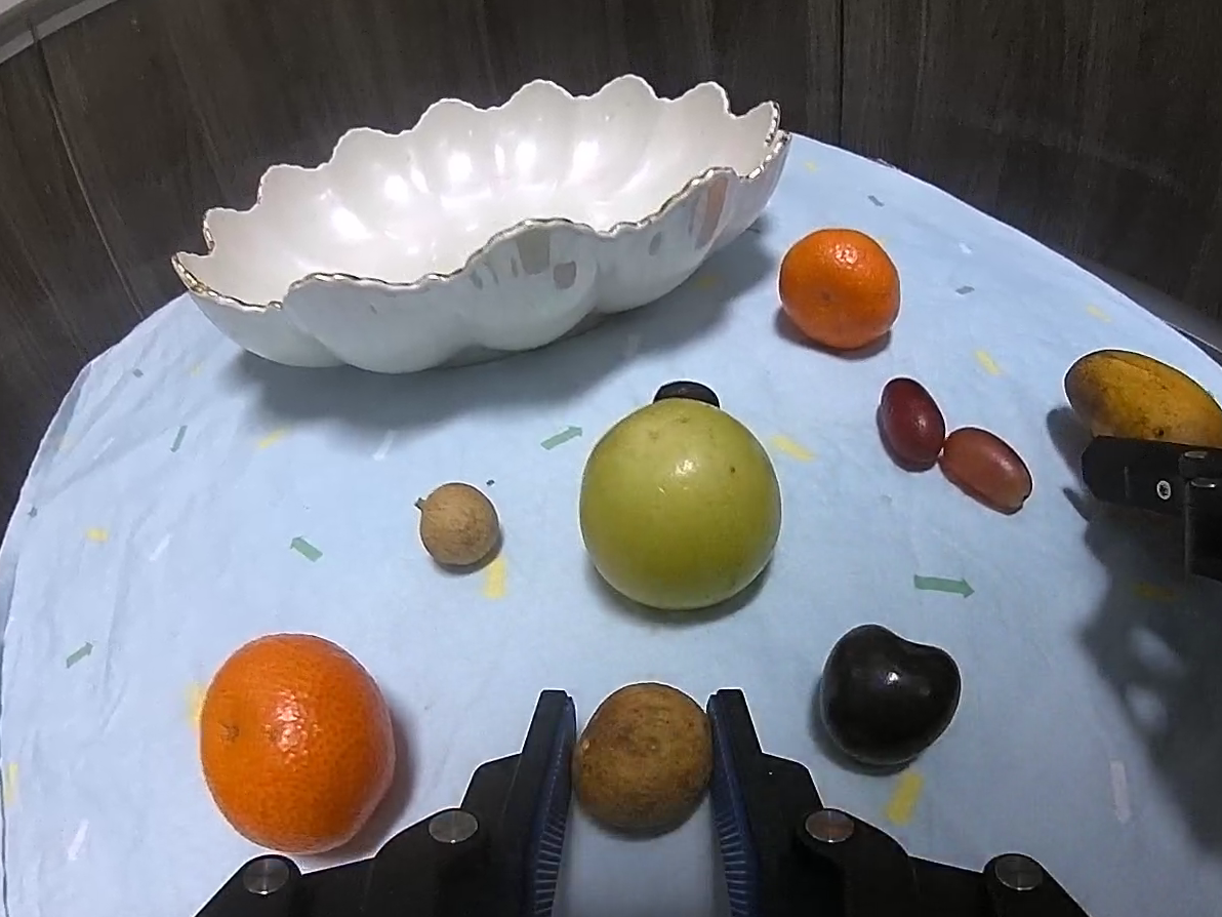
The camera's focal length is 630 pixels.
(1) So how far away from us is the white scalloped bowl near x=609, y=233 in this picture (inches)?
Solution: About 6.6in
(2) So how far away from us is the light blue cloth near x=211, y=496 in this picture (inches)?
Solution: About 7.7in
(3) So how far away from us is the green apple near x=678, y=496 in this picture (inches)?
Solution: About 5.0in
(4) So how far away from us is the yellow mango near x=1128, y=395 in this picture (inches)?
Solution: About 5.5in
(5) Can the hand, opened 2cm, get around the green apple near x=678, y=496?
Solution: No
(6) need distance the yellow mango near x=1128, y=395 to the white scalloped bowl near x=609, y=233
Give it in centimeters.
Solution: About 16.1cm
